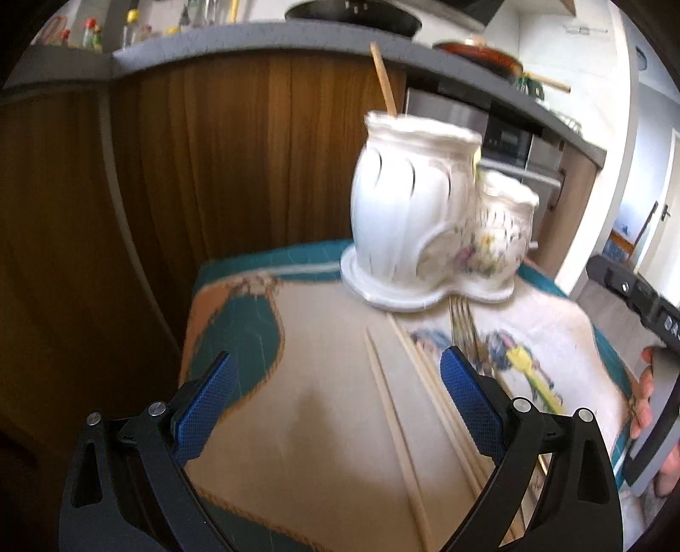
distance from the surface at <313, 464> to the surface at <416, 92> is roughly 19.6 inches
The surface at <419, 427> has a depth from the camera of 5.6 inches.
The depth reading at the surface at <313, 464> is 4.8 inches.
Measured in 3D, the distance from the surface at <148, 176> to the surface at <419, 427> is 17.9 inches.
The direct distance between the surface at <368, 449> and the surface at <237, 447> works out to 3.0 inches.
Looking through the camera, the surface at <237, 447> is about 4.8 inches away.
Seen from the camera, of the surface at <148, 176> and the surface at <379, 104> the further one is the surface at <379, 104>.
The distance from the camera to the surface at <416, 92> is 13.6 inches.
